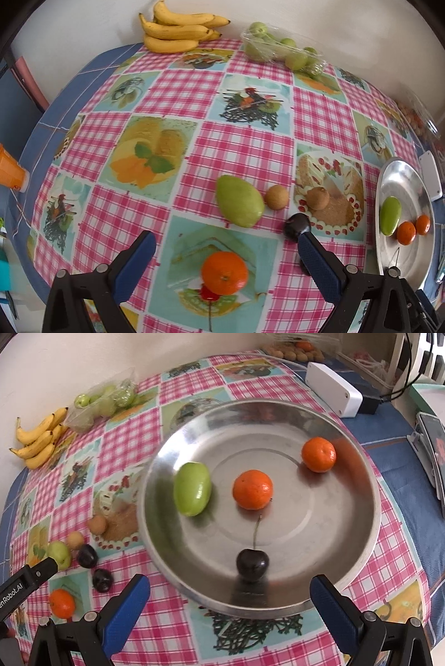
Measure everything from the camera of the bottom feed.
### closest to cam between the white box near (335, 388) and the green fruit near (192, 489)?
The green fruit

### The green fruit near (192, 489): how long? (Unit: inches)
2.1 inches

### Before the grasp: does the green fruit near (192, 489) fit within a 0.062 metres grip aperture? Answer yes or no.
Yes

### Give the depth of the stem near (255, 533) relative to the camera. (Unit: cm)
17.5 centimetres

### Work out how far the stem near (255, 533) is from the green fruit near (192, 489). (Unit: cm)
7.0 centimetres

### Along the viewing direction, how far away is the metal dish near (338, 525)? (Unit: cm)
16.2 centimetres

